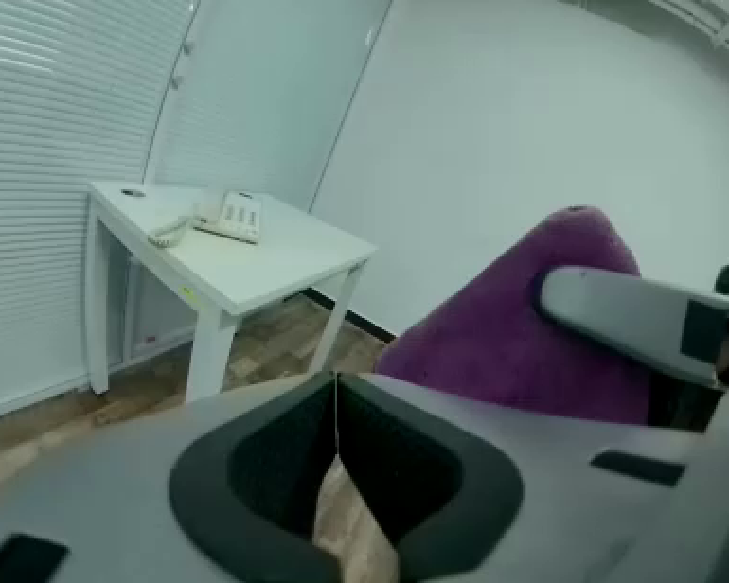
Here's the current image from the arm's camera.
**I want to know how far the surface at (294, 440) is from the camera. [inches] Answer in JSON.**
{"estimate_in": 3.4}

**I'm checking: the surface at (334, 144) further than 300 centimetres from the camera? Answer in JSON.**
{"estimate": false}

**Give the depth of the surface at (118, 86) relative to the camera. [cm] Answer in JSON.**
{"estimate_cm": 47.5}

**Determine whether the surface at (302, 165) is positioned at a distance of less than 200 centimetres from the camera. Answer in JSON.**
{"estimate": true}

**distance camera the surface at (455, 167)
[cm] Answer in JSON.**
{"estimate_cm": 154.6}

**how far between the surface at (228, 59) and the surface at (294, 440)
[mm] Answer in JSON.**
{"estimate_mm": 1124}

